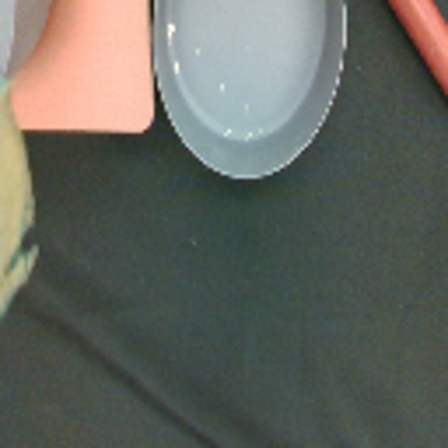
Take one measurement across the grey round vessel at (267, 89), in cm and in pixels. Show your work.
Physical size ≈ 12.1 cm
Edges: (159, 89), (334, 89)
Apparent size = 334 − 159 = 175 px
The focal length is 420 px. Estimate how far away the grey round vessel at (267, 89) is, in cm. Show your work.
Distance from the camera = focal length × physical size ÷ apparent size = 420 × 12.1 ÷ 175 = 29.0 cm
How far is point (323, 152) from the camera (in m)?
0.322
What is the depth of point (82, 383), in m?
0.386
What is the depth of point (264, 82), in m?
0.314
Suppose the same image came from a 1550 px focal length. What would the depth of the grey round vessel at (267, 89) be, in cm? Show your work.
Distance from the camera = focal length × physical size ÷ apparent size = 1550 × 12.1 ÷ 175 = 107.2 cm
